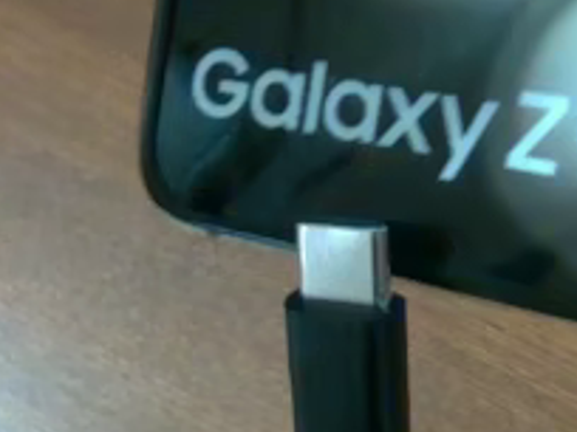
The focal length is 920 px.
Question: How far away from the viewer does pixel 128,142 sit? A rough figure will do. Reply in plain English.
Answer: I'd estimate 0.39 m.

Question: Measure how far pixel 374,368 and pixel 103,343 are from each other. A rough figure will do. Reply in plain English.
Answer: Close to 0.29 m.

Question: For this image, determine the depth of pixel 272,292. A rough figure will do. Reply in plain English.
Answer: 0.35 m or so.

